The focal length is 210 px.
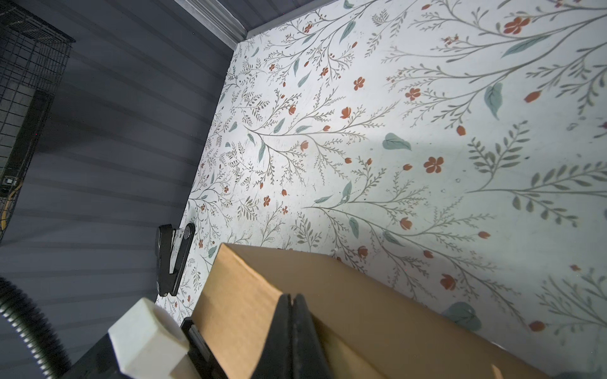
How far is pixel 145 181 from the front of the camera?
509mm

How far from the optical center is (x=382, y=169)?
0.242 meters

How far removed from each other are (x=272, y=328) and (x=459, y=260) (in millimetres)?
186

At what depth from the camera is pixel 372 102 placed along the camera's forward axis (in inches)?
10.53

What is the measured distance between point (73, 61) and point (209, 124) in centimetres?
26.7

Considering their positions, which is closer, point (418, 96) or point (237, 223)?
point (418, 96)

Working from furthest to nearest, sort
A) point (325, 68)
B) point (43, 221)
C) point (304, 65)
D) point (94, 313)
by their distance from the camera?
point (94, 313) > point (43, 221) > point (304, 65) > point (325, 68)

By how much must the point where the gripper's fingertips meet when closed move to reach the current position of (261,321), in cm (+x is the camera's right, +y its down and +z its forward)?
(-1.3, 0.8, 0.3)

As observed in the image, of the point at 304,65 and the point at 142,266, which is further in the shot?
the point at 142,266

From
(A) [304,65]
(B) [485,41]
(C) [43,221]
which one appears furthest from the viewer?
(C) [43,221]

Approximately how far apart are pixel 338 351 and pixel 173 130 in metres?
0.579

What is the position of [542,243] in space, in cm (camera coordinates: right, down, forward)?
(18.1, 4.0, 15.5)

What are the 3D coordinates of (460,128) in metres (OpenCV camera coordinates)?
(0.160, -0.050, 0.202)

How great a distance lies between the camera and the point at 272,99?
0.404 metres

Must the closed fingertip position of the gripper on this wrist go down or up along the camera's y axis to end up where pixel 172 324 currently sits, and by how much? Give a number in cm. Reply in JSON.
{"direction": "down", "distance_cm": 2.8}

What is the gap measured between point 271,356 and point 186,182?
0.586 m

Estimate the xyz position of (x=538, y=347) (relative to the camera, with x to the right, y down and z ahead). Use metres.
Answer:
(0.168, 0.104, 0.145)

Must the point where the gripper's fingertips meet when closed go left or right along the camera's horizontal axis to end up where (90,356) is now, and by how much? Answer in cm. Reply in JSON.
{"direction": "left", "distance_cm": 9.8}

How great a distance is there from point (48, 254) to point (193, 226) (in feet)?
0.865

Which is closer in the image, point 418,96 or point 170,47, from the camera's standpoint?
point 418,96

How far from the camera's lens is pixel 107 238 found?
47.9 cm

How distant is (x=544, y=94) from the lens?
17.0cm

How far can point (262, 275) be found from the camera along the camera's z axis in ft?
0.353

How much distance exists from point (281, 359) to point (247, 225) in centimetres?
32.2

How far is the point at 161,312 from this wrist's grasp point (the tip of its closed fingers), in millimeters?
88

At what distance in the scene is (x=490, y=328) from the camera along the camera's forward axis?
16.1 centimetres

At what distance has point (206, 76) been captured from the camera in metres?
0.559
